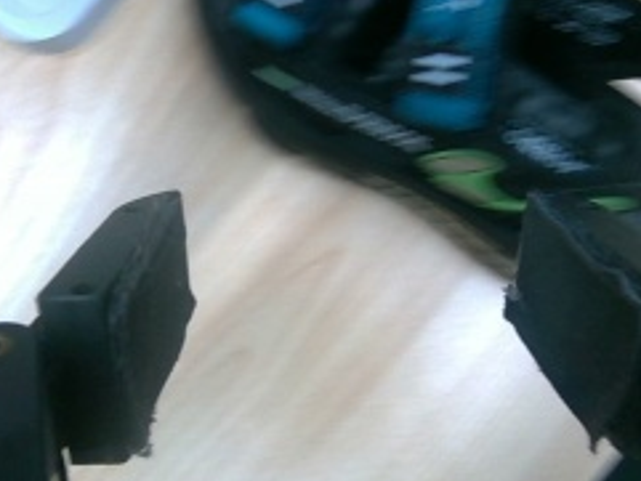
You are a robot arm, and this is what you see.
what depth is the surface at (81, 407) at
Round it.
Answer:
around 8 cm
Tell me if the surface at (602, 1) is farther away than the surface at (333, 330).
Answer:
no
What's the distance to the surface at (445, 437) from the camera position? Round it.
Answer:
around 21 cm
Checking: how far is the surface at (400, 221) from my camera right now? Round it.
Answer:
around 21 cm
How far from the camera would you say the surface at (81, 352) is? Round it.
Answer:
around 7 cm
Give me the depth of the surface at (113, 235). Round it.
Answer:
around 9 cm
Estimate the real-world distance between the surface at (81, 407) and the surface at (400, 221). Round it.
Answer:
around 15 cm
